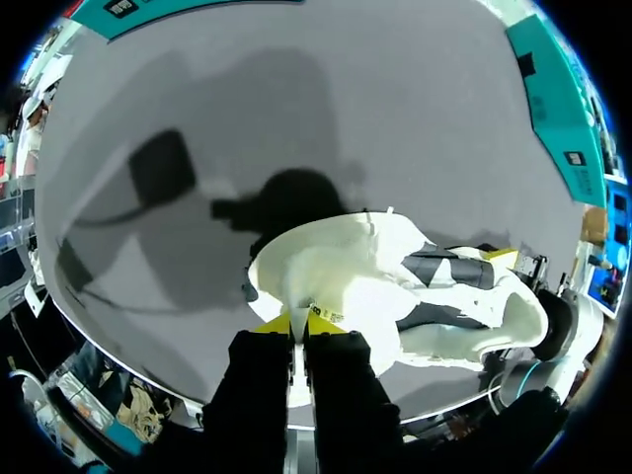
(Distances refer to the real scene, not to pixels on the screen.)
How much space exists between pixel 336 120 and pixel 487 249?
0.236 meters

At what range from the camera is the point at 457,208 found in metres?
0.181

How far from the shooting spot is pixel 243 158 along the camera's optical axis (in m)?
0.166

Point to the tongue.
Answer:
(326,268)

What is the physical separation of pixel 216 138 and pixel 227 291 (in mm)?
146

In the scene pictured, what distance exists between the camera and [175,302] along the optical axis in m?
0.195

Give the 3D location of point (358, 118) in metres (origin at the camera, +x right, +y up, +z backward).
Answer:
(0.044, 0.104, -0.161)

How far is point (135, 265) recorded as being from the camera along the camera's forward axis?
184 mm

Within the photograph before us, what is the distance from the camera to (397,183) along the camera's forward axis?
174 millimetres

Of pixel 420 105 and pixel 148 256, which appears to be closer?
pixel 420 105

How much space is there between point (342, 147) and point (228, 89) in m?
0.122

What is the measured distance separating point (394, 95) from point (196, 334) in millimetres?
337

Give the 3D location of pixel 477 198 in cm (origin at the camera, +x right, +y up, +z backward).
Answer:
(19.2, 4.3, -17.9)

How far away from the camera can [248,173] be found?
16.9cm

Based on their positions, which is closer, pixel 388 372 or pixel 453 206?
pixel 453 206

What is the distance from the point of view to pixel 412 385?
0.242 m

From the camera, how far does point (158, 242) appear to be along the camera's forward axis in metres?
0.179
